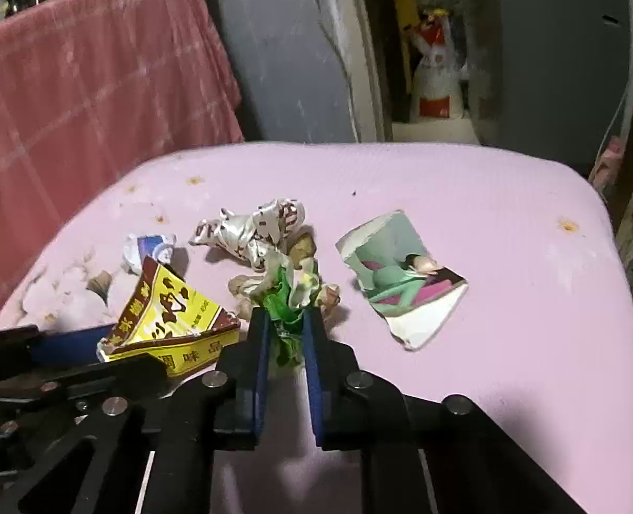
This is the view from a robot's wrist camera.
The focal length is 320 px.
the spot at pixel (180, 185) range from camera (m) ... 0.249
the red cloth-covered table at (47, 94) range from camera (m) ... 0.219
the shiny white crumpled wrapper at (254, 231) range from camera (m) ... 0.173
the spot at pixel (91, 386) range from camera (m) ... 0.091
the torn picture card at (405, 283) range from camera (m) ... 0.143
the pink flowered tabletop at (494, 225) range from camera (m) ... 0.156
